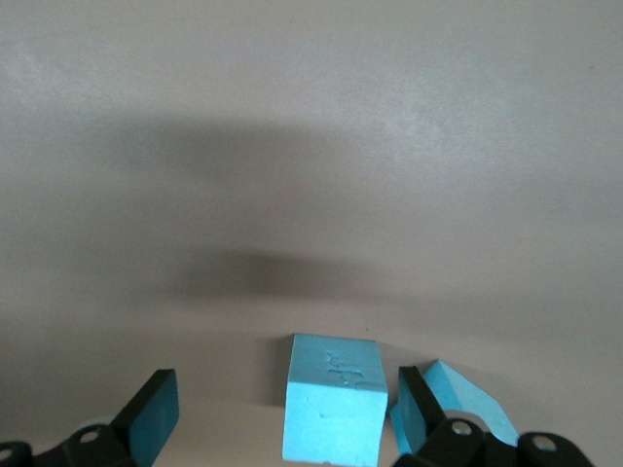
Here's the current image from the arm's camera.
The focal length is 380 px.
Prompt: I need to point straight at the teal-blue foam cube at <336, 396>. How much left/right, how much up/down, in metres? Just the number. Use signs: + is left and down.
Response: (-0.025, 0.046)

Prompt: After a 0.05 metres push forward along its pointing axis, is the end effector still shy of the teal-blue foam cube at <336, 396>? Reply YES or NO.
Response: YES

